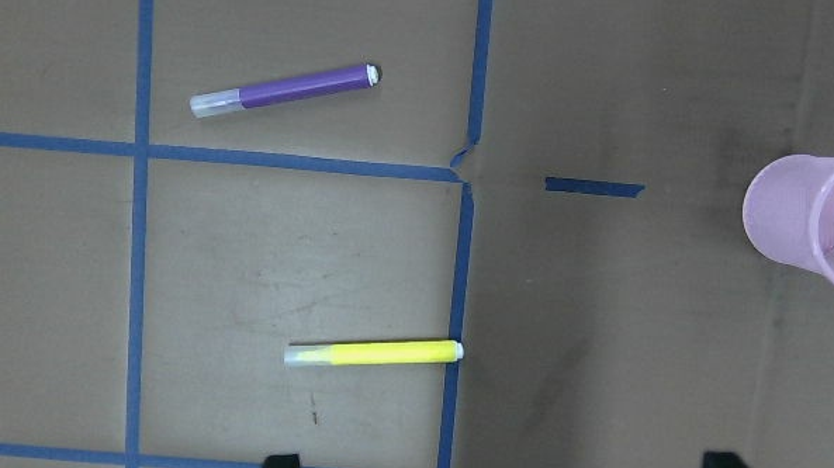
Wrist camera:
Query: To push the cup away from the gripper, which side of it should your hand go on, right or left, as seen from the camera?
Result: left
Query: If the cup were slid sideways to the nearer side edge of the photo, which edge would it reach, right or left?
Result: right
